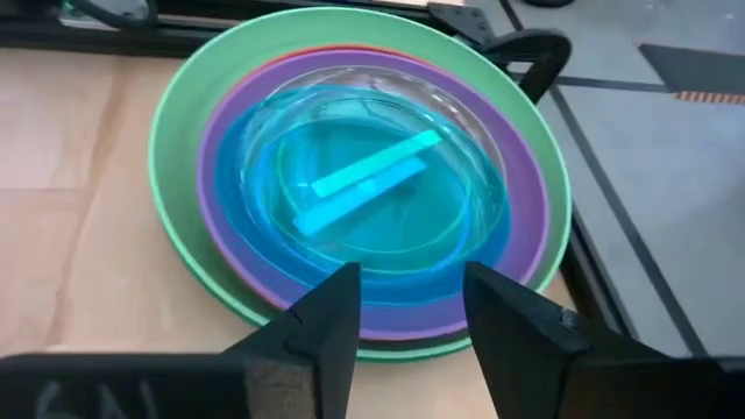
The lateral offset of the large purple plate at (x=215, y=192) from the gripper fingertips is 0.089 meters to the left.
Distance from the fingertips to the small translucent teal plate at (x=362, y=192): 0.109 meters.
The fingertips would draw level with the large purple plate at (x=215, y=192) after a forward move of 0.080 meters.
